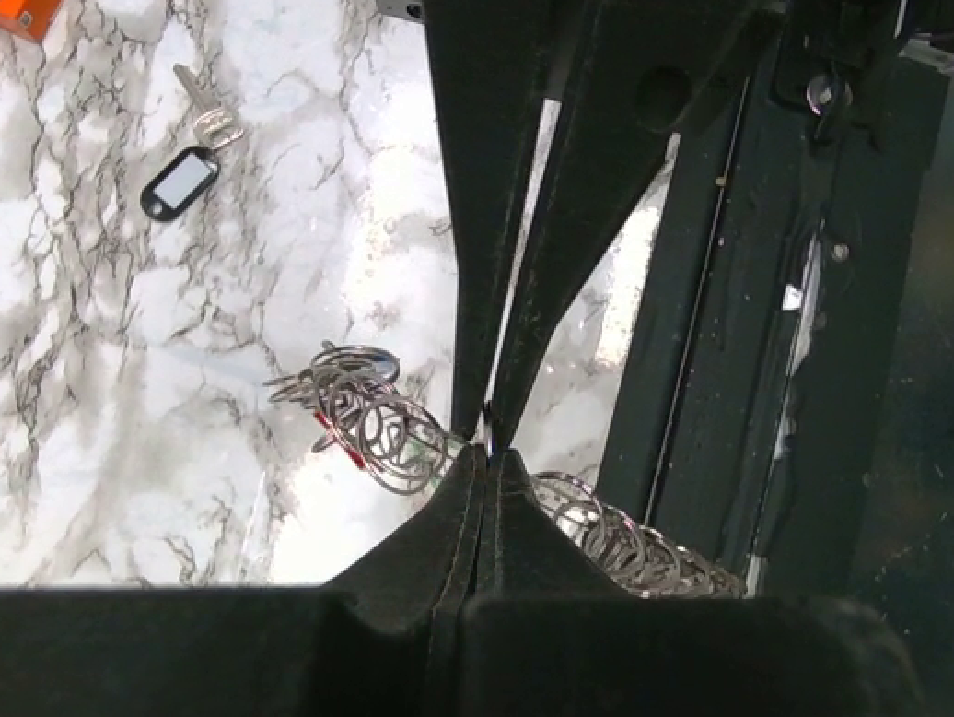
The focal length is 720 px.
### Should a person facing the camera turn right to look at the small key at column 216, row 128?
yes

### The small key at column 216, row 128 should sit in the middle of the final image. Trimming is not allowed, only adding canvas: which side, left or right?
left

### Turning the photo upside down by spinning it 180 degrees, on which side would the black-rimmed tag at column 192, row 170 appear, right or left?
right

